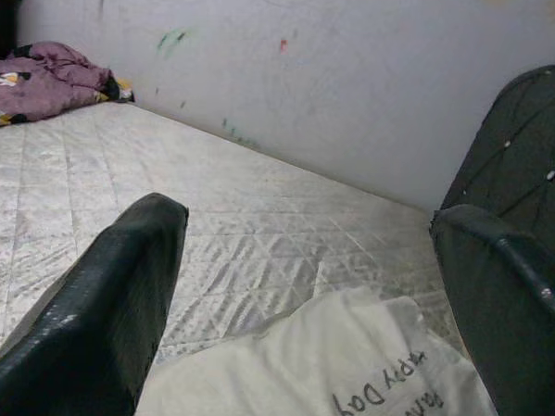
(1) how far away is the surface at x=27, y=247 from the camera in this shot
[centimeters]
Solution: Roughly 67.7 cm.
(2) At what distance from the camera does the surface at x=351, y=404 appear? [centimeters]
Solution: About 37.8 cm from the camera.
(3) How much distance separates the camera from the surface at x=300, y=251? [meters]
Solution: Roughly 0.900 m.
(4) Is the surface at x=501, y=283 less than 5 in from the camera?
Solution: yes
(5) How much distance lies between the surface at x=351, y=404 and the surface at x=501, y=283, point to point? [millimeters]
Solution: Roughly 356 mm.
